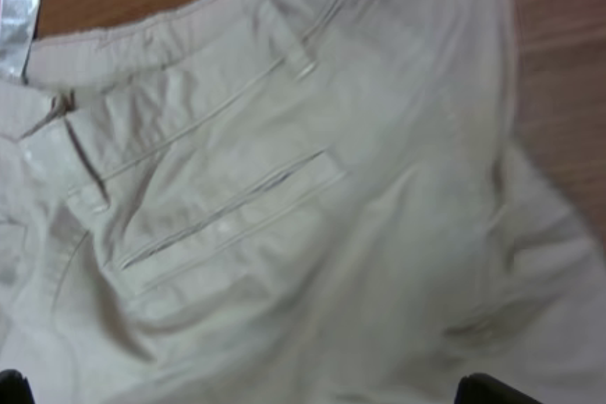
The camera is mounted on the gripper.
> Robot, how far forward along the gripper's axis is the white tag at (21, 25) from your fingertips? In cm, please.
About 30.0 centimeters
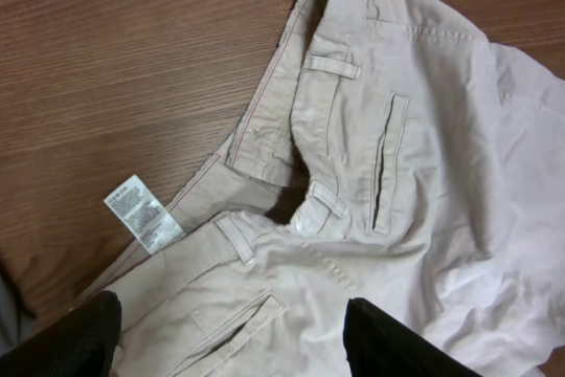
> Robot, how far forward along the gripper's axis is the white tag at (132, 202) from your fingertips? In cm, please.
About 20.3 centimeters
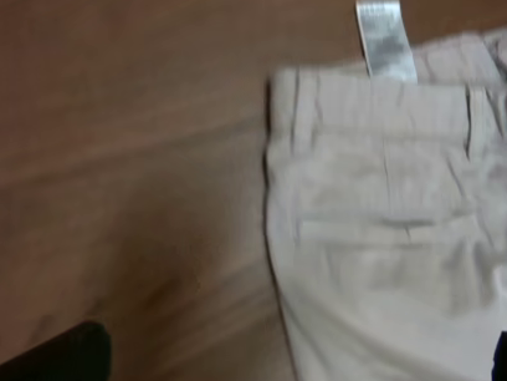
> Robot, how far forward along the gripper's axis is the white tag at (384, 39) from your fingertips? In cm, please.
About 26.1 centimeters
